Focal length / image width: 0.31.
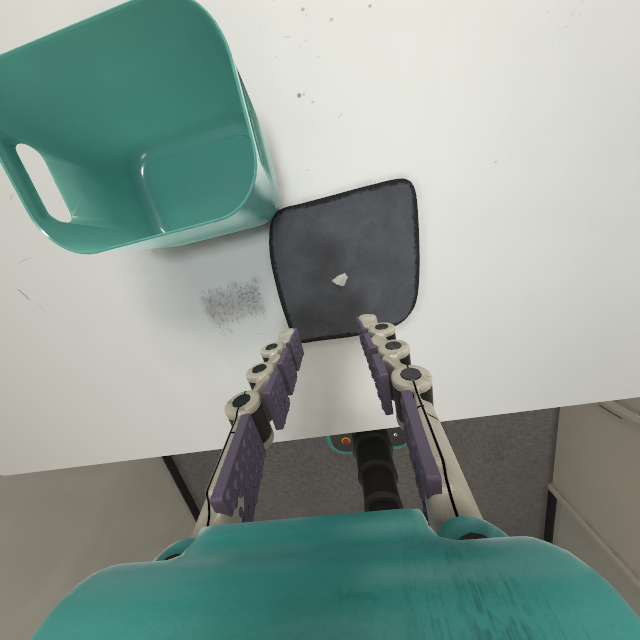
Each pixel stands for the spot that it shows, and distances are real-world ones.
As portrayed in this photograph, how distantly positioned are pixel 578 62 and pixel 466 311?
9.89 inches

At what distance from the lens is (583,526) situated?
131.0 cm

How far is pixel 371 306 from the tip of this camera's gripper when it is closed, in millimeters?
161

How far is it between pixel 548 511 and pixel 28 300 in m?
2.73

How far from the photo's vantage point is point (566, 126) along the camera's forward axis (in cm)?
22.8

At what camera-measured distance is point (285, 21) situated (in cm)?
21.8

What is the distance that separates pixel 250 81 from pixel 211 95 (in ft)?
0.19

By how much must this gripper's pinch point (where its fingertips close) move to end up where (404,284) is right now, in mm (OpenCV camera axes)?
(99, -63, 134)

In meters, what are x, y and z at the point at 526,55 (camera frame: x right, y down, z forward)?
(0.196, -0.251, 0.214)

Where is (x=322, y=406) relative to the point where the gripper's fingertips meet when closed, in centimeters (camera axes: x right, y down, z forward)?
(-0.2, 11.4, 19.9)

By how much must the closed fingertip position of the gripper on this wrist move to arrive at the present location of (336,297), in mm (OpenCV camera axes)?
(15, -48, 144)

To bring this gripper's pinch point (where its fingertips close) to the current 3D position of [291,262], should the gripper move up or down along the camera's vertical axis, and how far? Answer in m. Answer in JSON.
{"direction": "up", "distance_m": 0.090}

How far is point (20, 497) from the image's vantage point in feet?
3.09

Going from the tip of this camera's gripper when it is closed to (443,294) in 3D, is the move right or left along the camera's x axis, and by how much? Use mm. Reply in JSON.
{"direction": "right", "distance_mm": 150}

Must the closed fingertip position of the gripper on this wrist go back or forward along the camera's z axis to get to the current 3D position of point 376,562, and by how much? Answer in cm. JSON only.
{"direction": "back", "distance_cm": 11.6}

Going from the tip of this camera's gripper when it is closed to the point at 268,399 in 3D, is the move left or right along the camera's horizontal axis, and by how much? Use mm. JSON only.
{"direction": "left", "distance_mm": 29}

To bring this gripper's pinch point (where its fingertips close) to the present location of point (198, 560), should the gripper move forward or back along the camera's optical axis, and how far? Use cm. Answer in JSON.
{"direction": "back", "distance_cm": 11.0}

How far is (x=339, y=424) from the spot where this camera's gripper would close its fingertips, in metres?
0.25

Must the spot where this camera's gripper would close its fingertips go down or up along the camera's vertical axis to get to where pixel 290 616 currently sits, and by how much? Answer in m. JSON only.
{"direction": "down", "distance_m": 0.019}

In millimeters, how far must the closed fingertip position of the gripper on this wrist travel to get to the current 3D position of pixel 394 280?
173
